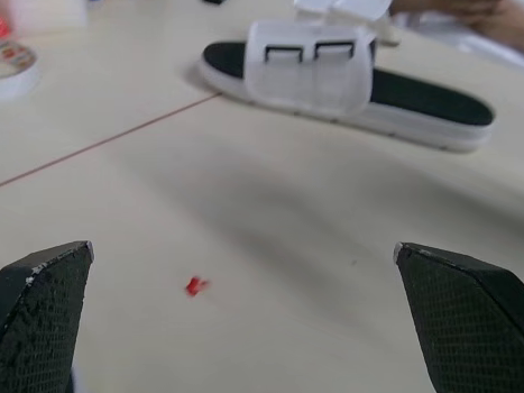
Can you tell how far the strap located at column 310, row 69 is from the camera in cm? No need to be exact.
That's 36 centimetres.
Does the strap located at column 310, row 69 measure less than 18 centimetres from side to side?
Yes.
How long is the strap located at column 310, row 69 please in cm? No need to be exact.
I'd guess 10 centimetres.
